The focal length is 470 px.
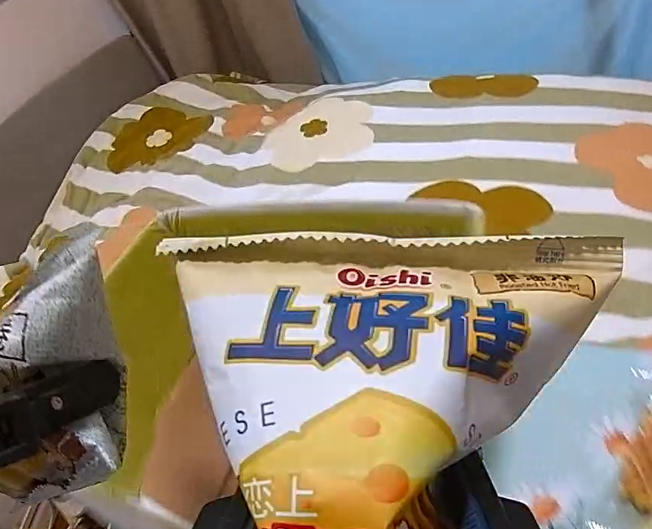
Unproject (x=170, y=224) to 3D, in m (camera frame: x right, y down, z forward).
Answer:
(-0.149, -0.042, 0.433)

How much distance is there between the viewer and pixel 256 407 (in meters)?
0.092

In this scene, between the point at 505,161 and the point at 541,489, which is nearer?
the point at 541,489

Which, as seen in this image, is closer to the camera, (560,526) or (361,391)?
(361,391)

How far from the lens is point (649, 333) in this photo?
489mm

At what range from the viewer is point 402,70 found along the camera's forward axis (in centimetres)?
145.2

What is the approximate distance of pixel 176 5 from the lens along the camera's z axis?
1383 mm

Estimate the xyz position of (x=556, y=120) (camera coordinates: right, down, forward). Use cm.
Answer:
(47.8, -32.7, 88.1)

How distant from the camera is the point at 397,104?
3.566ft

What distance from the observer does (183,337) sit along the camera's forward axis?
1.512 feet

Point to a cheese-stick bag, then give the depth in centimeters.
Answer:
(384, 403), 8.7 centimeters

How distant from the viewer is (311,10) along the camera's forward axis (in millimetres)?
1416

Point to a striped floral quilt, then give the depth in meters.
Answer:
(589,153), 0.782 meters

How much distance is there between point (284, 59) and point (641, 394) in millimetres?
1493

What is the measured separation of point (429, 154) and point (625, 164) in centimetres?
38.9

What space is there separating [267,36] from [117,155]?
25.17 inches

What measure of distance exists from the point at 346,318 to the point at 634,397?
31.3cm

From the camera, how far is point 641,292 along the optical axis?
0.549 m

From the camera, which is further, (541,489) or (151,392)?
(151,392)
